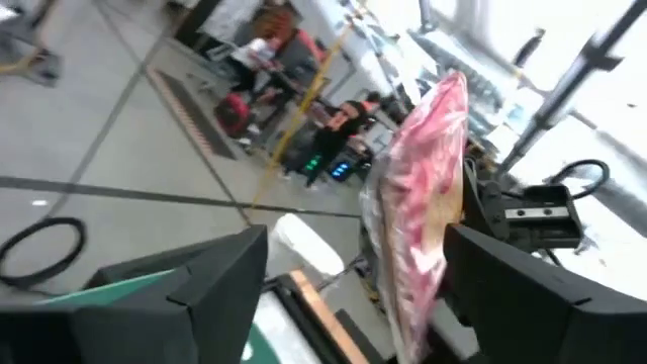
Needed: the hand-frame displacement taking the fingertips to the edge-on bag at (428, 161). [m] Reply in plain English. About 0.042 meters to the right, 0.009 meters up and 0.066 meters forward.
